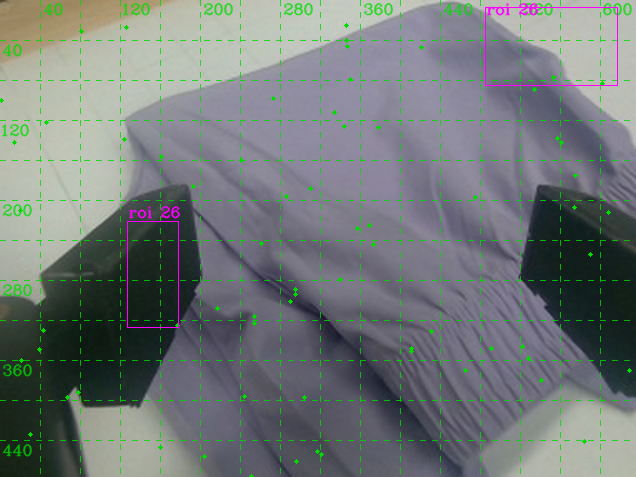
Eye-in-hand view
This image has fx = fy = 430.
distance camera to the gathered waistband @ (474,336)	5.3 in
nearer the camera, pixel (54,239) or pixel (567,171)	pixel (567,171)
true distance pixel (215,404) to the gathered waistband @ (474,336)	3.6 in
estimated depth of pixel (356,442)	5.3 in
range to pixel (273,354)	5.5 in
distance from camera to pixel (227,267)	6.3 in
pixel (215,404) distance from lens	6.1 in
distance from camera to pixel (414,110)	8.3 in
